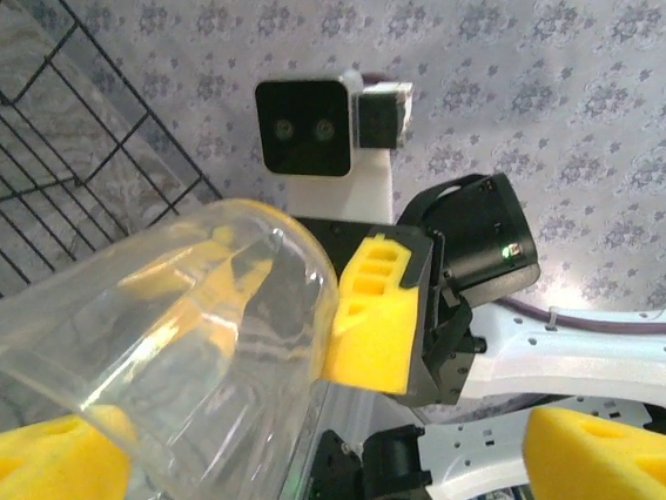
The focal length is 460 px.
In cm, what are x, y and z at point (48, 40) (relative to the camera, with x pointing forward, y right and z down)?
(58.9, -37.0, -27.2)

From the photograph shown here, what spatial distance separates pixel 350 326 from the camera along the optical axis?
0.421 ft

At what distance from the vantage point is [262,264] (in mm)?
106

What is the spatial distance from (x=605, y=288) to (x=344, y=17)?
20.78 inches

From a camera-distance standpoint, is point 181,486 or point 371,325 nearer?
point 181,486

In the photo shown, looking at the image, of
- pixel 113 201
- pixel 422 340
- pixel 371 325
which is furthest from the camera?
pixel 113 201

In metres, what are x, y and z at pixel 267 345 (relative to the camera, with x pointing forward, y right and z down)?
(0.096, -0.014, 0.020)

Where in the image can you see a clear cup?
(165, 365)

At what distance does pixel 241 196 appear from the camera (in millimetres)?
721

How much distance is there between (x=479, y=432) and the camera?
0.43 metres

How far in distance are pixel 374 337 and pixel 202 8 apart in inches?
24.67

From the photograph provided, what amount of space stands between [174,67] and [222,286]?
65.8 centimetres

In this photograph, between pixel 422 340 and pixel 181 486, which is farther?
pixel 422 340

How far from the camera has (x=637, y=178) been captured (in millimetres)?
609

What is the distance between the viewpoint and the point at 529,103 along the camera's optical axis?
23.43 inches

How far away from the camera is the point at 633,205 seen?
0.62 m

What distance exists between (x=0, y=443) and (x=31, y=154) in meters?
0.49

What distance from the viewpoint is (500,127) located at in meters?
0.61
